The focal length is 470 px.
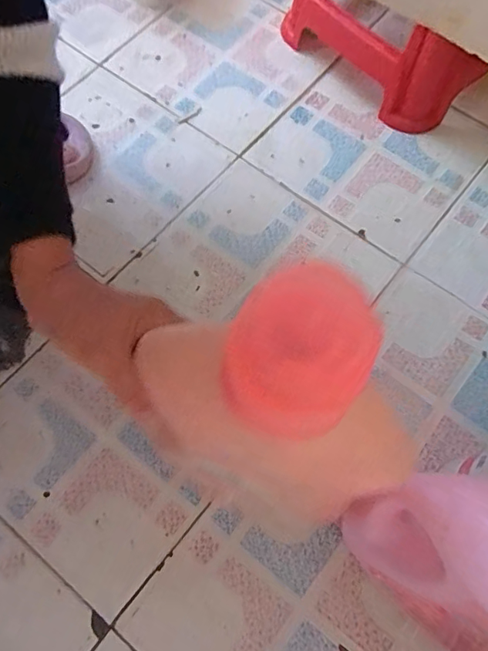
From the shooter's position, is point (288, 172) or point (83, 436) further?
point (288, 172)

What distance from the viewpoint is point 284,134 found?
644mm

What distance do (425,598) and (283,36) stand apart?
0.701 m

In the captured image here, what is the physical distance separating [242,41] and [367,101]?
0.644 ft

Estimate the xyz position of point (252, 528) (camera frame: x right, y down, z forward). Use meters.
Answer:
(0.005, 0.198, 0.435)

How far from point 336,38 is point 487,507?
582mm

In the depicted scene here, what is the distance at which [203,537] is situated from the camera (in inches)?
16.85

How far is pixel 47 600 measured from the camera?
0.390 meters

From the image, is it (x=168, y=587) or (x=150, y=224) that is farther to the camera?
(x=150, y=224)

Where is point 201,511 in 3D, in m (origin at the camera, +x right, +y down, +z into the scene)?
(-0.044, 0.183, 0.438)

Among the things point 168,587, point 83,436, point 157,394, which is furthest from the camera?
point 83,436

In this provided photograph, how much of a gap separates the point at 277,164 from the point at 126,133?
198mm

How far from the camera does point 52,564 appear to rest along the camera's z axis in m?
0.404

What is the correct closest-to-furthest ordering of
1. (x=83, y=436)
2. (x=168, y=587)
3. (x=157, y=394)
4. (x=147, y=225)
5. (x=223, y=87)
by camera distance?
(x=157, y=394) < (x=168, y=587) < (x=83, y=436) < (x=147, y=225) < (x=223, y=87)

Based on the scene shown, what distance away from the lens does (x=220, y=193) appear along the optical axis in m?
0.596

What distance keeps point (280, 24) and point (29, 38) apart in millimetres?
539

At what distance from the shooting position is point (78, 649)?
1.230ft

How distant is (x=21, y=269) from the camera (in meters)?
0.285

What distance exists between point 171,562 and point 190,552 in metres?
0.020

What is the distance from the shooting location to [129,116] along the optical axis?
63.6 centimetres

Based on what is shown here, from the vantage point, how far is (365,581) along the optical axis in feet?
1.395

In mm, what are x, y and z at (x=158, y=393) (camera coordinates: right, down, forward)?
(-53, 42, 273)

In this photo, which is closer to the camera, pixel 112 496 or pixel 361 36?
pixel 112 496
